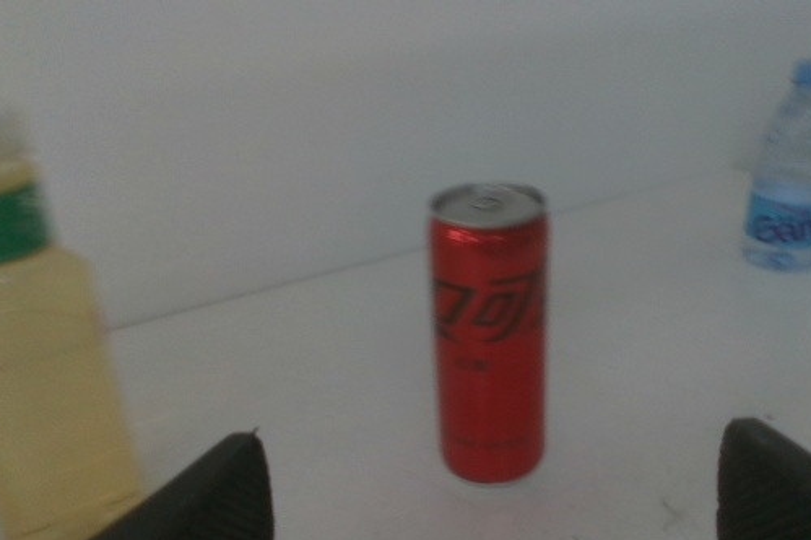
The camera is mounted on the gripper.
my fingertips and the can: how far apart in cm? 20.3
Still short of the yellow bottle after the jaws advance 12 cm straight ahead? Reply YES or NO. YES
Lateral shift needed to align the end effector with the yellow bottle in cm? left by 17.7
